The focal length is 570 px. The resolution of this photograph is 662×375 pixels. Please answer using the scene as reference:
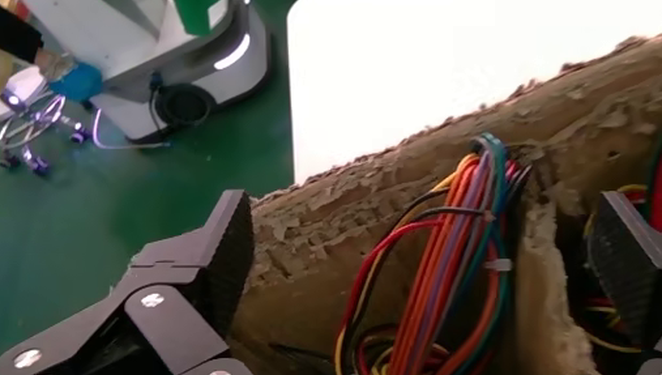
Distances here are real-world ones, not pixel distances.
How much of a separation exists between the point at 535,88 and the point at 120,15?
1763 mm

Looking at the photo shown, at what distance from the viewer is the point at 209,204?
174.5 cm

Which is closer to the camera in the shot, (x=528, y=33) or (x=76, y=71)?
(x=528, y=33)

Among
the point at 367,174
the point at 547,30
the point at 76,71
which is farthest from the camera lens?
the point at 76,71

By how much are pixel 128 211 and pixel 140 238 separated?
0.15 metres

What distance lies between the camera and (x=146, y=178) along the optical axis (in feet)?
6.46

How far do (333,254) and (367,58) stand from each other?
1.804 feet

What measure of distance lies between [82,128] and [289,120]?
98.4 cm

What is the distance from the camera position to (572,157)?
0.20m

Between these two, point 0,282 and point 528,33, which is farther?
point 0,282

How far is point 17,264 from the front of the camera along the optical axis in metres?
2.00

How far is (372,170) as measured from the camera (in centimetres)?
20.2

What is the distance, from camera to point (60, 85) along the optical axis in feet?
5.91

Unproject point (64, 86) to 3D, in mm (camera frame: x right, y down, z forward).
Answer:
(-804, -307, 1803)

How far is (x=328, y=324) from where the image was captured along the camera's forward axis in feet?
0.81

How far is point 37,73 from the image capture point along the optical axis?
2768 millimetres

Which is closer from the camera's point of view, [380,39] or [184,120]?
[380,39]

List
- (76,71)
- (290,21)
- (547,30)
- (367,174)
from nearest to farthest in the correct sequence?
1. (367,174)
2. (547,30)
3. (290,21)
4. (76,71)

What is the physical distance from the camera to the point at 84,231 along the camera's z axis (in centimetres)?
194.3

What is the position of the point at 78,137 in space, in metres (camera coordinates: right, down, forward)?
(-0.968, -0.193, 2.295)

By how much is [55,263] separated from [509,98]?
197.7 cm

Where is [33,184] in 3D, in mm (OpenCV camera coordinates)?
(-1123, -11, 2268)

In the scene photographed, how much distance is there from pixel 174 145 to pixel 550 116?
192.3 centimetres
